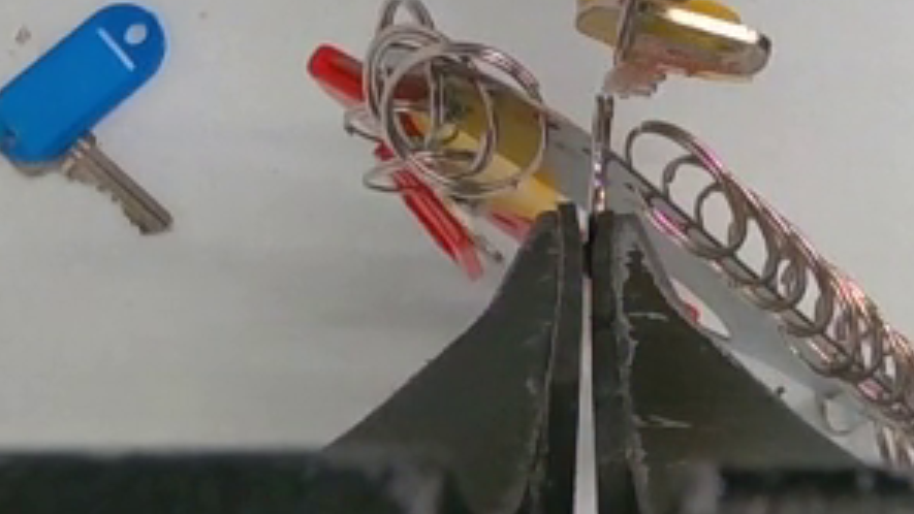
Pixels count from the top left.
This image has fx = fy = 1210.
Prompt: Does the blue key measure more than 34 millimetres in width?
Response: No.

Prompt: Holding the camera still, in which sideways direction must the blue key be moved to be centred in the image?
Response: Right.

